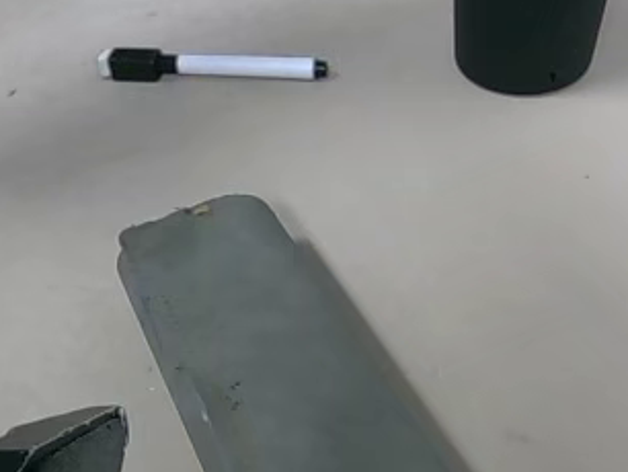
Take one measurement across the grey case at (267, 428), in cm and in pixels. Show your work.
Physical size ~ 5.6 cm
Opposite edges: (201, 463), (382, 370)
Size in pixels = sqrt((382 - 201)**2 + (463 - 370)**2) = 203 px
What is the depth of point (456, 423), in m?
0.245
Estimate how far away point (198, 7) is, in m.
0.411
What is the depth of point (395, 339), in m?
0.268
